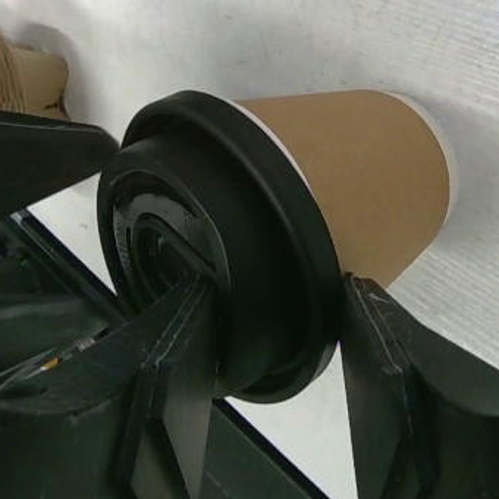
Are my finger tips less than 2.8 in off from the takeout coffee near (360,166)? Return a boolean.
true

